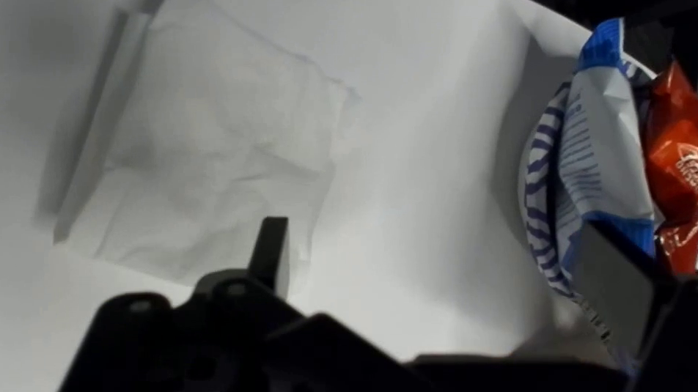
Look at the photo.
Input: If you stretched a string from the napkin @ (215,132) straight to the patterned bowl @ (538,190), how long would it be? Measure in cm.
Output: 17.4cm
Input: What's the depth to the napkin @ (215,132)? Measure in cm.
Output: 22.0cm
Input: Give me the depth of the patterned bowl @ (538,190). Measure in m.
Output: 0.292m
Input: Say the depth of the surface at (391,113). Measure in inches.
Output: 10.9in
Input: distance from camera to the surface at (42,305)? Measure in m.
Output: 0.194m
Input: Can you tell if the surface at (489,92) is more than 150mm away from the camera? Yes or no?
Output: yes
